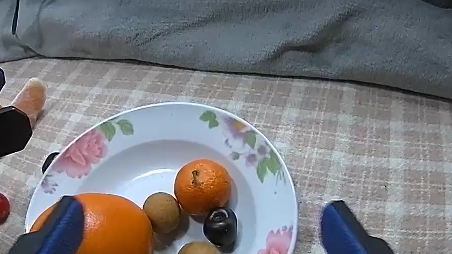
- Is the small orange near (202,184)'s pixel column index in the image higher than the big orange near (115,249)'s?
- Yes.
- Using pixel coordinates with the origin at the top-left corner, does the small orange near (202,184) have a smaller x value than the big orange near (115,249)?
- No.
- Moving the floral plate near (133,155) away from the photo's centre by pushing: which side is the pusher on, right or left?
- Right.
